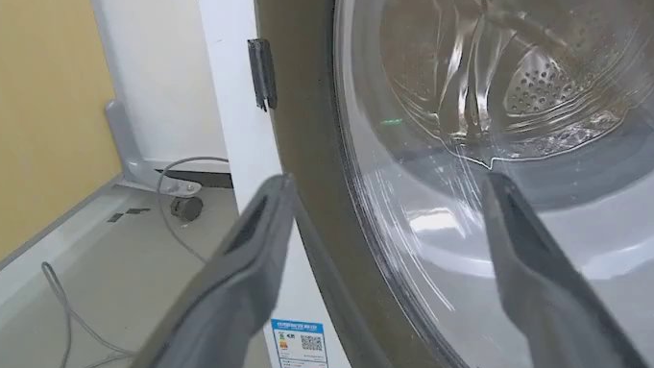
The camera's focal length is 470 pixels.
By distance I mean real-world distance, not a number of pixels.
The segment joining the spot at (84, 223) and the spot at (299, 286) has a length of 723 millimetres.
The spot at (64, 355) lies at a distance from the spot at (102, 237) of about 335 millimetres.
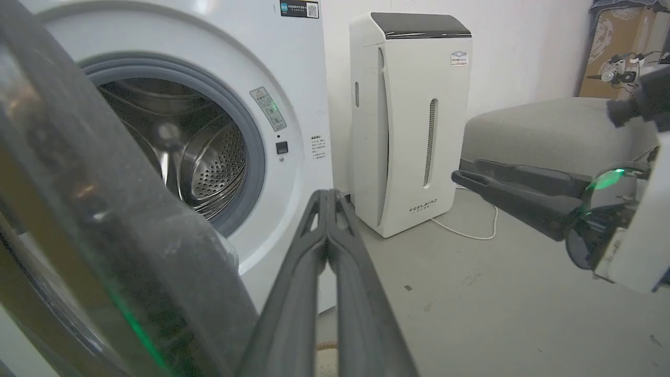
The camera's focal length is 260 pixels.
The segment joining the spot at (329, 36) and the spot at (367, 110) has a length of 339 millimetres.
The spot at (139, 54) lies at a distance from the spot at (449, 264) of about 934 millimetres.
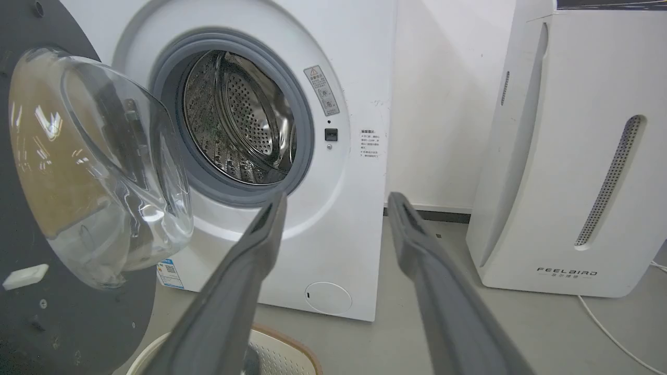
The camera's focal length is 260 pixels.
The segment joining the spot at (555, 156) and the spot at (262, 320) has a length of 761 millimetres.
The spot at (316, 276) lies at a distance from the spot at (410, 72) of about 673 millimetres.
